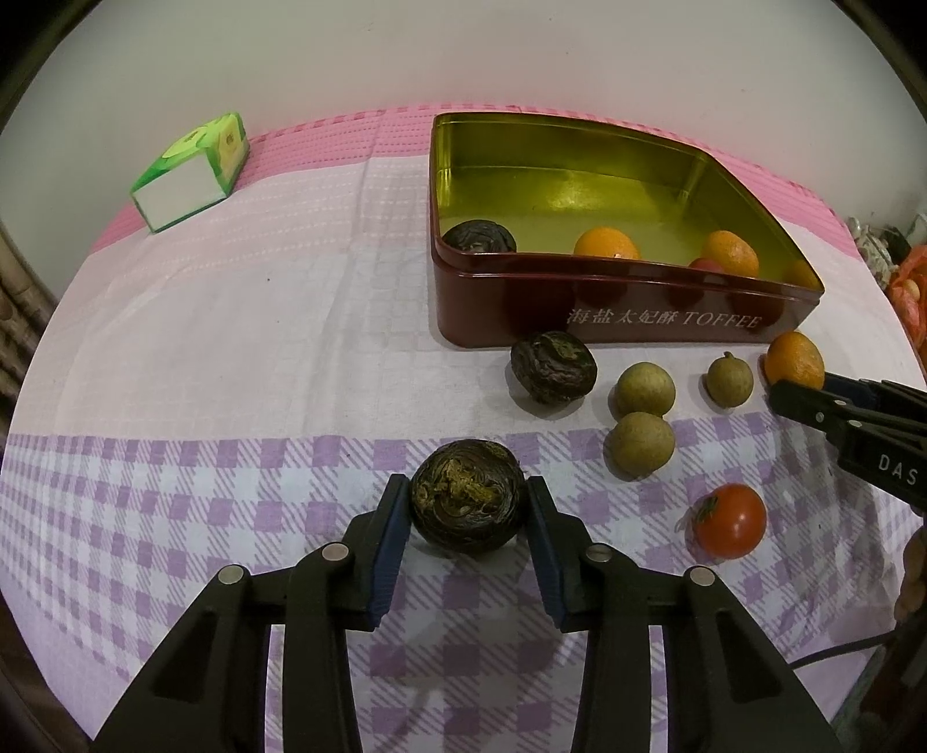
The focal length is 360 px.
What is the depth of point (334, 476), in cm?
12.6
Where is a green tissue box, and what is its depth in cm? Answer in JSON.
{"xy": [197, 171], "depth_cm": 20.1}
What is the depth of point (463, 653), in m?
0.097
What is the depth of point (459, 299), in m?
0.132
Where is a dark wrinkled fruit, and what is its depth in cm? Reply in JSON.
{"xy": [468, 492], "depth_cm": 10.3}
